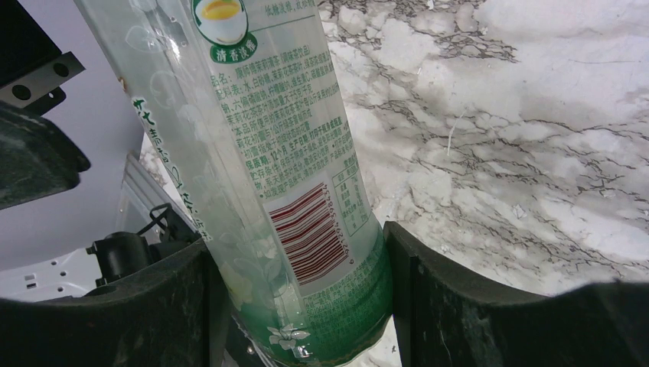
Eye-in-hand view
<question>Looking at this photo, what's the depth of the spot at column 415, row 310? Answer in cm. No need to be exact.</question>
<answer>It's 10 cm away.</answer>
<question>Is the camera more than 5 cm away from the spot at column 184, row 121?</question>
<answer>yes</answer>
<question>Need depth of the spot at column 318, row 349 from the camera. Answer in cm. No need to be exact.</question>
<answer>Estimated at 10 cm.</answer>
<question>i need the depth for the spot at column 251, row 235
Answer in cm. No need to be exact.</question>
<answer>Estimated at 9 cm.</answer>
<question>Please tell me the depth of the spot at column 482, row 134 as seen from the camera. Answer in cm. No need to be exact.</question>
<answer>Roughly 27 cm from the viewpoint.</answer>
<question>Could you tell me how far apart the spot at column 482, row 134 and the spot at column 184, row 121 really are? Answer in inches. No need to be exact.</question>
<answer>~10 in</answer>
